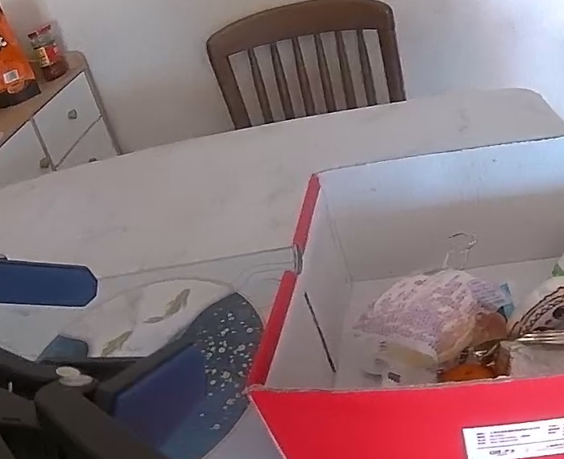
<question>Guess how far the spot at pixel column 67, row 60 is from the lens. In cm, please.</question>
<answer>142.0 cm.</answer>
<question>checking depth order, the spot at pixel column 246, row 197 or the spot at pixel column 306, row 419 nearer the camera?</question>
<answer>The spot at pixel column 306, row 419.</answer>
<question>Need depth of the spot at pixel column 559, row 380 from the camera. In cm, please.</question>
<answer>21.9 cm.</answer>
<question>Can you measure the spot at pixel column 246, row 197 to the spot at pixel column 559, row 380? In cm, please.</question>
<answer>45.9 cm.</answer>
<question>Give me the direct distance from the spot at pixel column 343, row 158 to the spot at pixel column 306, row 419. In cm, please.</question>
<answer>41.7 cm.</answer>
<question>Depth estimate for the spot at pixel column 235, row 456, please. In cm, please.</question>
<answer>36.4 cm.</answer>
